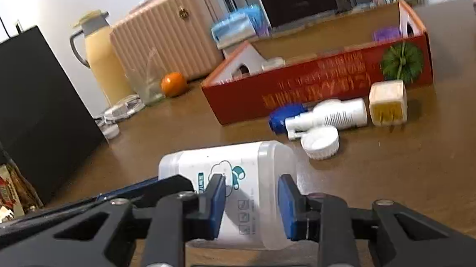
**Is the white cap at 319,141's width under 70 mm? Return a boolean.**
true

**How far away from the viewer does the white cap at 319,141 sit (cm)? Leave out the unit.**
31.7

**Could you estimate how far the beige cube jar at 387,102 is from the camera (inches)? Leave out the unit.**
12.0

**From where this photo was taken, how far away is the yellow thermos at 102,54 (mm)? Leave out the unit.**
833

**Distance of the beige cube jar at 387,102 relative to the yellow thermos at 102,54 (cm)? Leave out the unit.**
80.3

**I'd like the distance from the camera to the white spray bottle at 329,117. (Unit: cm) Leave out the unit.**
34.1

